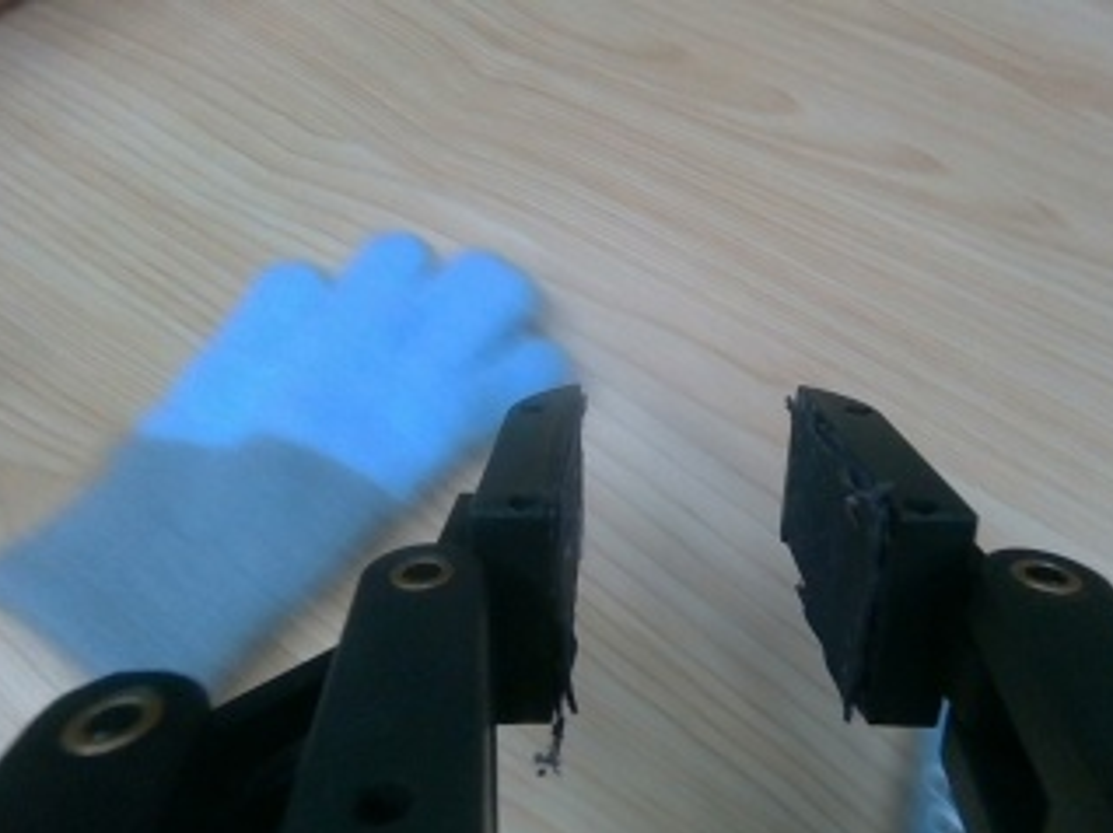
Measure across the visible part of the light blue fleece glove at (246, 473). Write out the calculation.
Physical size: about 12.8 cm
Edges: (54, 640), (495, 257)
Size in pixels = sqrt((495 - 54)^2 + (640 - 257)^2) = 584 px
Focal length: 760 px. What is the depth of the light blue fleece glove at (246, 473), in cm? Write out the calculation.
Distance = focal length * physical size / size in pixels = 760 * 12.8 / 584 = 16.7 cm
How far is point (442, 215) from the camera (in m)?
0.221
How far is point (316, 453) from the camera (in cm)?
17.1
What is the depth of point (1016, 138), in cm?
23.5
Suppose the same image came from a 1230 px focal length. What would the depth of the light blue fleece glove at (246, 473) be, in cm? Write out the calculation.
Distance = focal length * physical size / size in pixels = 1230 * 12.8 / 584 = 27.0 cm
